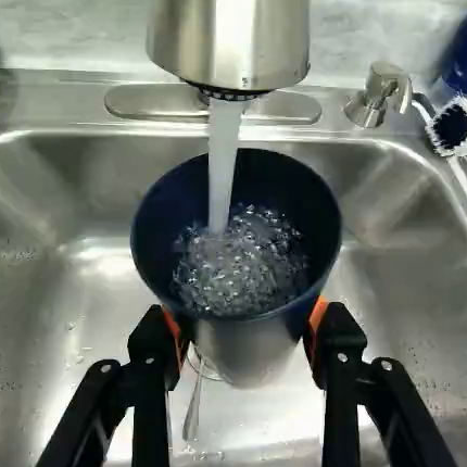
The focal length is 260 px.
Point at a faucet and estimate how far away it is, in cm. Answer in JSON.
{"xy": [229, 33], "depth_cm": 6.9}
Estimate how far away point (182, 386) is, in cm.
37.3
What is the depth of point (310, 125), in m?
0.326
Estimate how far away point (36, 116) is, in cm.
28.1
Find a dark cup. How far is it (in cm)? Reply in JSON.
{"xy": [263, 172], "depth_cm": 13.3}
